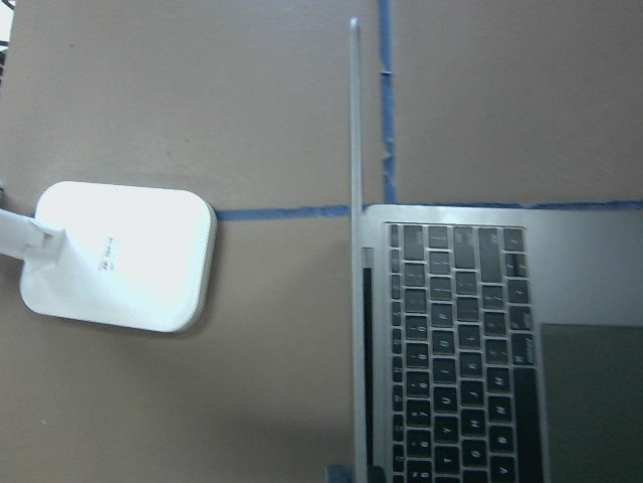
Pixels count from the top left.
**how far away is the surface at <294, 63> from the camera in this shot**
42.4 centimeters

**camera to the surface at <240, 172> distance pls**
41.2 centimeters

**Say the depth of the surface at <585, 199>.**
36.4 centimeters

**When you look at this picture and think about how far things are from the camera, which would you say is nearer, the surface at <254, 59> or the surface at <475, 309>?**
the surface at <475, 309>

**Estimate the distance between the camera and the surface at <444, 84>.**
39.5 centimeters

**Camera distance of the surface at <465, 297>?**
34.0 centimeters

